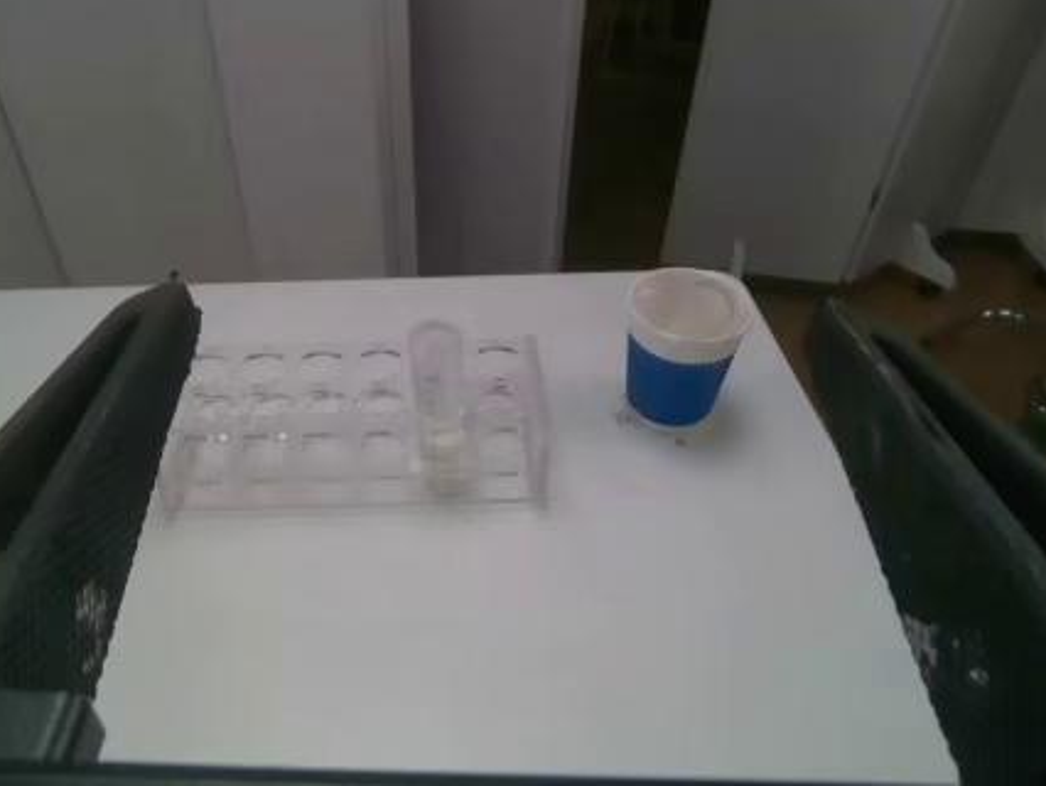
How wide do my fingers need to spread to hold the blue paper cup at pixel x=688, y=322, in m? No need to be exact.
0.06
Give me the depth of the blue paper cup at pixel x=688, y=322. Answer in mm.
513
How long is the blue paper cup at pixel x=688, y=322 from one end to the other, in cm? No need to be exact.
10
